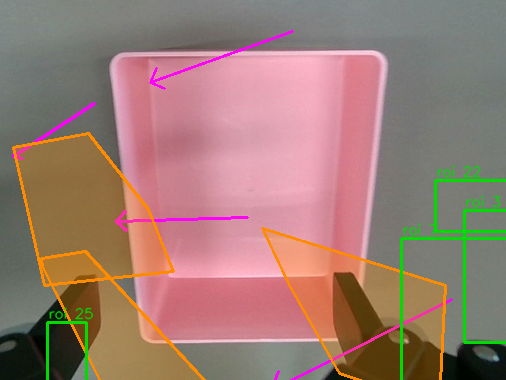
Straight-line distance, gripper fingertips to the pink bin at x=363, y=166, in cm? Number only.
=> 26.6
